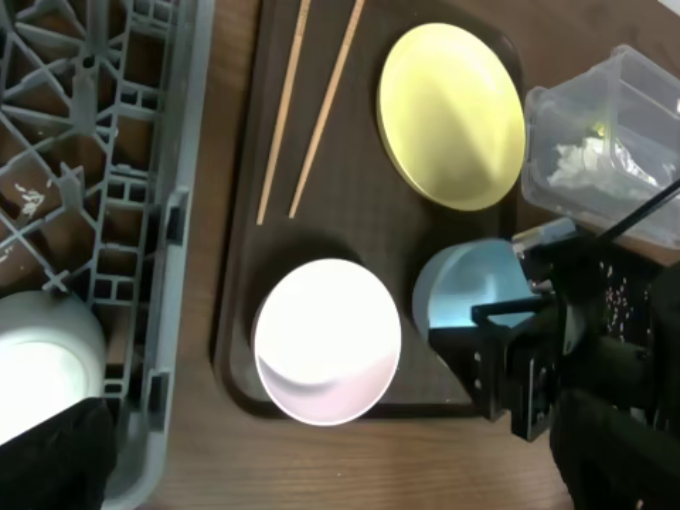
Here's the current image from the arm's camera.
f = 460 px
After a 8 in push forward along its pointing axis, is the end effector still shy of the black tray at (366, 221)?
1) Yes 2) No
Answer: 1
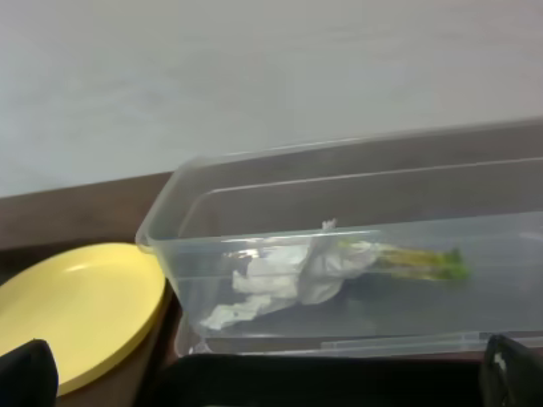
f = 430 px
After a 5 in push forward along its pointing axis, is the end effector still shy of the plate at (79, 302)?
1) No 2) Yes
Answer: 2
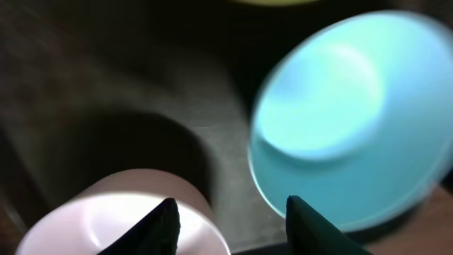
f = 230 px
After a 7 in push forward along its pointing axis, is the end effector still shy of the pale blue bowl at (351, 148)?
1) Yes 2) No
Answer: 2
